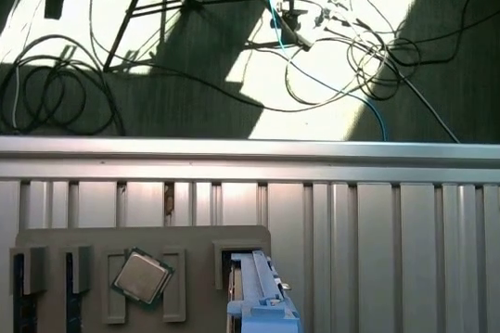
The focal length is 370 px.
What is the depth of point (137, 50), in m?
1.158
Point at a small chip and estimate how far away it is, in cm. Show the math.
Location: (143, 277)
Opposite edges: (122, 267), (163, 289)
Size in the image = sqrt((163 - 122)^2 + (289 - 267)^2) = 47 px
Actual size: about 3.6 cm
Distance from the camera = focal length * actual size / size in the image = 370 * 3.6 / 47 = 28.3 cm
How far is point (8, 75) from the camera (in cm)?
113.1
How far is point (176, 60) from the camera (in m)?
1.166
